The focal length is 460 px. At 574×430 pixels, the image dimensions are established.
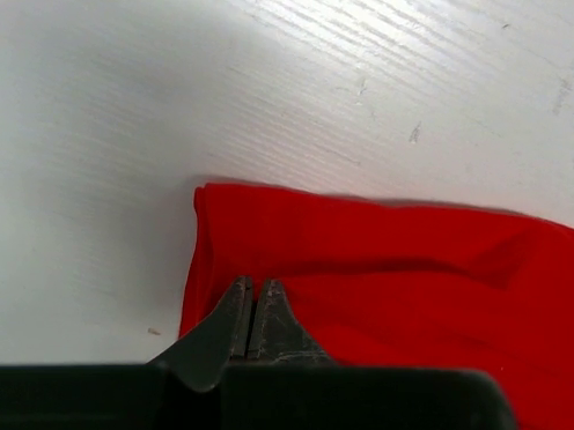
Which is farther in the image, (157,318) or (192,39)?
(157,318)

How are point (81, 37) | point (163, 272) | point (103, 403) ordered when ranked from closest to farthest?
point (103, 403) < point (81, 37) < point (163, 272)

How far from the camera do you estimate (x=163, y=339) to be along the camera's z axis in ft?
0.735

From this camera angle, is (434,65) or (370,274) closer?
(434,65)

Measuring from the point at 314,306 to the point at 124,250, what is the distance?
0.307 feet

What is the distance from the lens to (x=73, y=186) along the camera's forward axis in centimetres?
18.7

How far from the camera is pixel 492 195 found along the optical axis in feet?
0.701

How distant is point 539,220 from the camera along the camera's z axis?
221 millimetres

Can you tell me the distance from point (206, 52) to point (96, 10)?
0.041 metres

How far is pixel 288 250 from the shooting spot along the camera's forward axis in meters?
0.208

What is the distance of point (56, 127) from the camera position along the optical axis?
0.177 metres

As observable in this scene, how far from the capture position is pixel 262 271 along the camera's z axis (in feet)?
0.689

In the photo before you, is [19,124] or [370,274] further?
[370,274]

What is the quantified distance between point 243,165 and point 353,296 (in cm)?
8.5

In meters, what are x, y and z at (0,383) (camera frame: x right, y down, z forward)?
(-0.022, 0.013, 0.033)

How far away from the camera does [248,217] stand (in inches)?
7.82

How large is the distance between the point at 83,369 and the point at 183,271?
17.9 cm

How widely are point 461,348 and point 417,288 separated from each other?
0.170ft

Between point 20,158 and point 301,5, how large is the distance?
12.5cm

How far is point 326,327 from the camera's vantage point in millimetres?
229

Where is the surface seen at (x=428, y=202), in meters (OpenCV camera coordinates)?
(0.065, -0.005, 0.211)

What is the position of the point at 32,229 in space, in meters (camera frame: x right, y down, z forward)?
(-0.110, 0.006, 0.192)

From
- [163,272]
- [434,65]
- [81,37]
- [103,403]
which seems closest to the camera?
[103,403]
